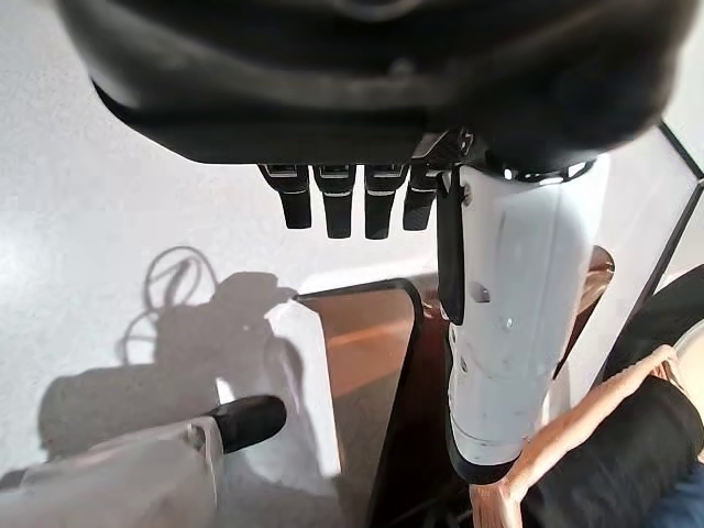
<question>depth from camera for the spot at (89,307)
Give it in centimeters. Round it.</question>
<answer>46</answer>
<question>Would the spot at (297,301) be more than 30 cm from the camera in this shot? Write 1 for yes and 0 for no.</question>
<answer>1</answer>
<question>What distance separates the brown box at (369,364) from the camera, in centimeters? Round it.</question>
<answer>61</answer>
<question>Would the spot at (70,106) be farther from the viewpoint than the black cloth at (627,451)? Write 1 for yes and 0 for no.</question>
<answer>1</answer>
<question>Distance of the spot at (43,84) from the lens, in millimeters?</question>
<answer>507</answer>
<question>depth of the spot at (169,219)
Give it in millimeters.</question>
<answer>529</answer>
